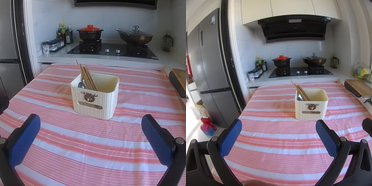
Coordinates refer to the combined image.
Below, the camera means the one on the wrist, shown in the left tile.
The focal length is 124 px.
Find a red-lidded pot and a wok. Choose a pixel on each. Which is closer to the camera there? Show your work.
Red-lidded pot: at (90, 33), depth ~ 103.4 cm
Wok: at (135, 36), depth ~ 89.7 cm
Compare the depths: 89.7 < 103.4
Answer: wok
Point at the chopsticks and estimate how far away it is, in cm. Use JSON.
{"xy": [87, 76], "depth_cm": 50.3}
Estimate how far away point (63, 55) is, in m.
0.98
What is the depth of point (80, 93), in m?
0.42
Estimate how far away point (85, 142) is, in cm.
35.3
